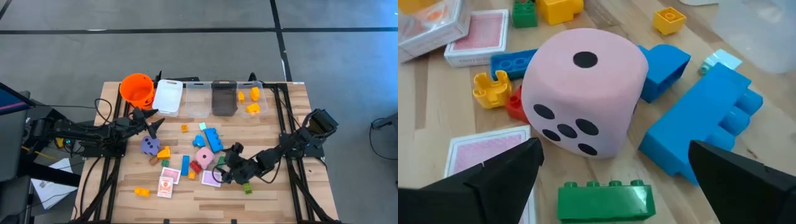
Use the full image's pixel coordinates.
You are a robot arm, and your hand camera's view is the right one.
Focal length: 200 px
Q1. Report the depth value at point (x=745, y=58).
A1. Approximately 10.8 inches.

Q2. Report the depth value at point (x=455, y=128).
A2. Approximately 7.7 inches.

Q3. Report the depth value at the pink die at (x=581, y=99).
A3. Approximately 4.9 inches.

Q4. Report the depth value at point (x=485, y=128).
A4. Approximately 7.7 inches.

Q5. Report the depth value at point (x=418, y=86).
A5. Approximately 8.8 inches.

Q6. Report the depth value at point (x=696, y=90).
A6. Approximately 7.6 inches.

